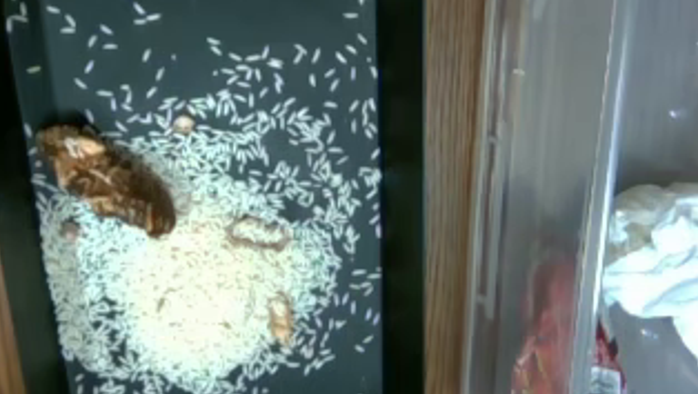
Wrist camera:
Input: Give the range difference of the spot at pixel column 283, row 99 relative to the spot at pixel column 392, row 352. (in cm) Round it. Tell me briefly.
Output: -6 centimeters, approximately.
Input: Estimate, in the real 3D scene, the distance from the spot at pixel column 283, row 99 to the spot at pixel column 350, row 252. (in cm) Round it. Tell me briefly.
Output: ~9 centimeters
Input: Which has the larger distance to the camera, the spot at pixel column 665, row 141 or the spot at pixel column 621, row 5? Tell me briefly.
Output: The spot at pixel column 665, row 141 sits farther back.
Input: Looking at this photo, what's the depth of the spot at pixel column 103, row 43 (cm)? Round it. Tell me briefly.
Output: I'd say 31 centimeters.
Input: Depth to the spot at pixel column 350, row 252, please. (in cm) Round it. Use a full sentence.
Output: The spot at pixel column 350, row 252 sits about 37 centimeters away.
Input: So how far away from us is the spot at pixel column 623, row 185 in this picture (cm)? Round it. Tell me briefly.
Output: Close to 38 centimeters.
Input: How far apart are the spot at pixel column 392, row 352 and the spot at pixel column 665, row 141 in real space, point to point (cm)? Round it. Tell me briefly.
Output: Best guess: 17 centimeters.
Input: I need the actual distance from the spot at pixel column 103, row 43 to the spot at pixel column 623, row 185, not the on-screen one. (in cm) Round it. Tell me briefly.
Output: Just about 26 centimeters.
